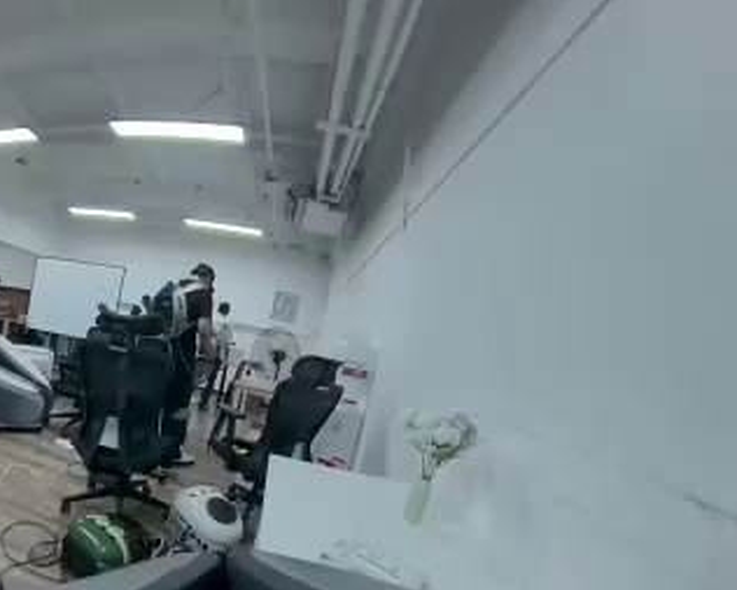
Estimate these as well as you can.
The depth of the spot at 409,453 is 1.58 m.
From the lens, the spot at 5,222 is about 3.27 m away.
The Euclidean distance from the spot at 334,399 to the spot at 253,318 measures 3.13 m.
